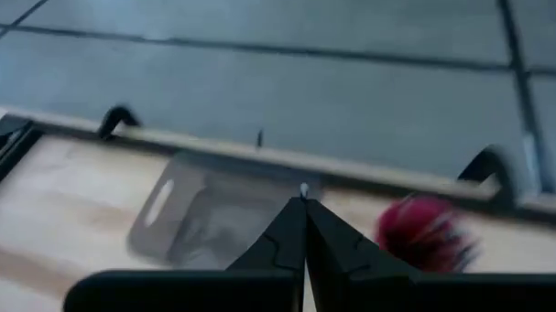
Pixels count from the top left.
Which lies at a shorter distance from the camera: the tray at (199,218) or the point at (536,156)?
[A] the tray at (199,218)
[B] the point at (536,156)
[A]
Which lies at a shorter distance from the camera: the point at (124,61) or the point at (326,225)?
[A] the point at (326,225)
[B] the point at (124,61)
[A]
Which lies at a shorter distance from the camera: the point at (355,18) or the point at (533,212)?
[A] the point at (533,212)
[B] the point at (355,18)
[A]
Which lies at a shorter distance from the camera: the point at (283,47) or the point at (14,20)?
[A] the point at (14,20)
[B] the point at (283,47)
[B]
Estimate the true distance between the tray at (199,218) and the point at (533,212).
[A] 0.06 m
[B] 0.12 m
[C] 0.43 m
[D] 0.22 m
[C]
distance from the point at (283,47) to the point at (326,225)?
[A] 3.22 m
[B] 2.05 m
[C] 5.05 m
[B]
